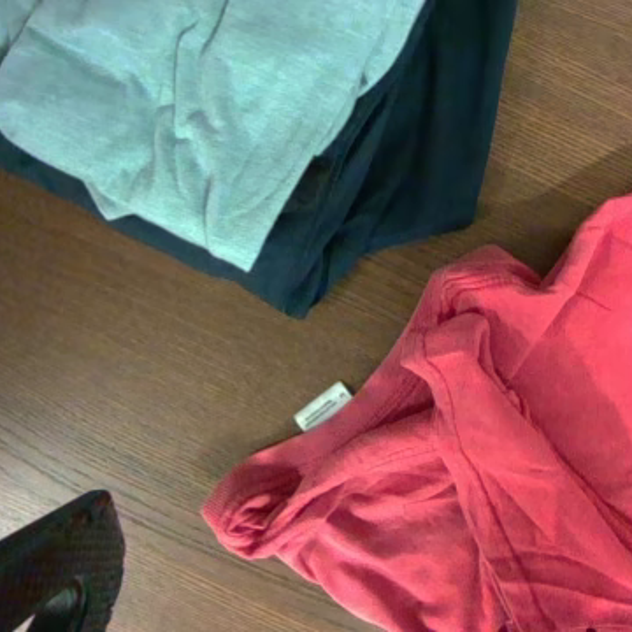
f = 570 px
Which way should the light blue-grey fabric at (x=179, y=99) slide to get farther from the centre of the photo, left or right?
left
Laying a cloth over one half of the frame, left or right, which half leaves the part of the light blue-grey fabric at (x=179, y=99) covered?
left
